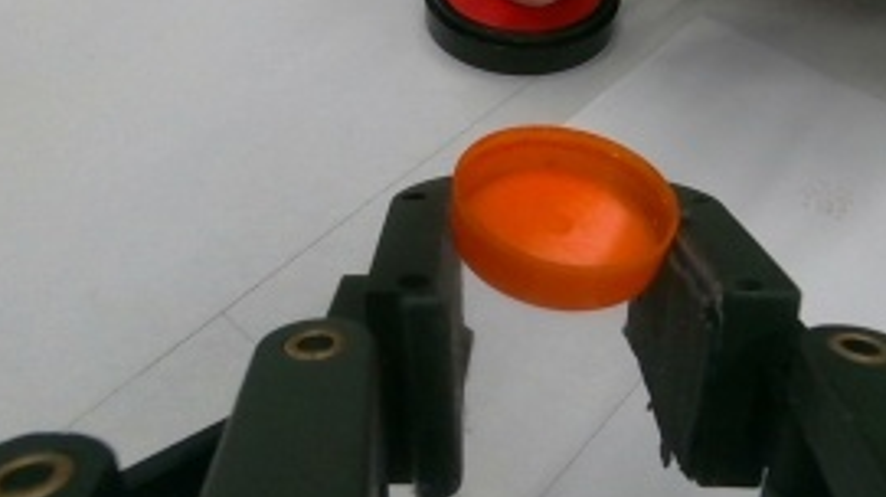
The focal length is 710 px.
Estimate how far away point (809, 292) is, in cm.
19.2
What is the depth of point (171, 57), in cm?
24.0
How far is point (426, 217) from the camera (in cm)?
10.1
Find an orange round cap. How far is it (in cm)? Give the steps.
Pixel: (563, 204)
Opposite edges: (452, 219), (678, 219)
Size in pixels = 678 - 452 = 226 px
Actual size ≈ 3.3 cm
Distance = focal length · actual size / size in pixels = 710 · 3.3 / 226 = 10.4 cm
